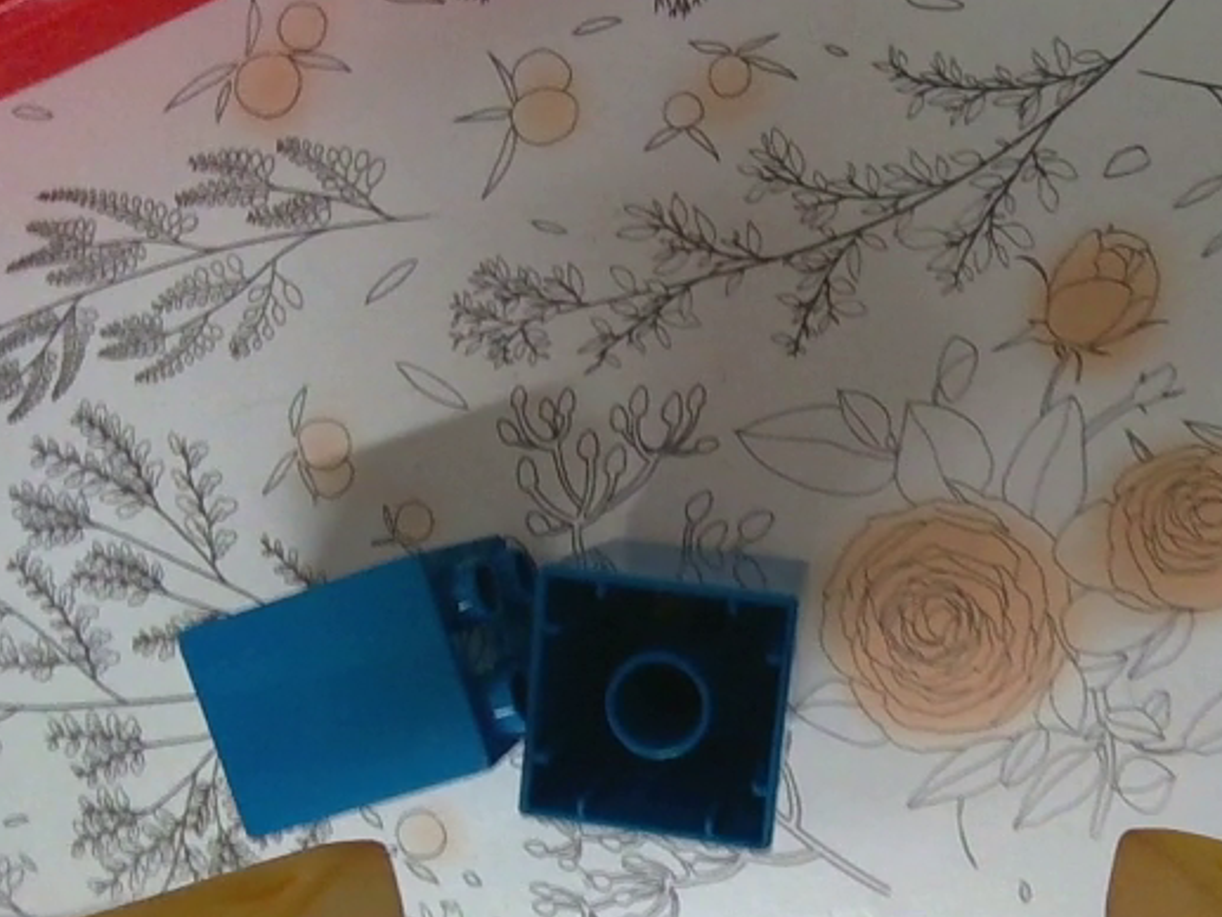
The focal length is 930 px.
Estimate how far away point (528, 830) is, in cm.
15.9
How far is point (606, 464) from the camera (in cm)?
15.2
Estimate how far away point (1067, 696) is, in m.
0.148
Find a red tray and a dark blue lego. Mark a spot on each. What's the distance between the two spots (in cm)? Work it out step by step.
Red tray: at (53, 17), depth ≈ 12.2 cm
Dark blue lego: at (660, 644), depth ≈ 11.6 cm
Gap in the image plane ≈ 11.6 cm
Depth gap = 12.2 − 11.6 = 0.6 cm
Total distance = √(gap in the image plane² + depth gap²) = √(11.6² + 0.6²) = 11.6 cm
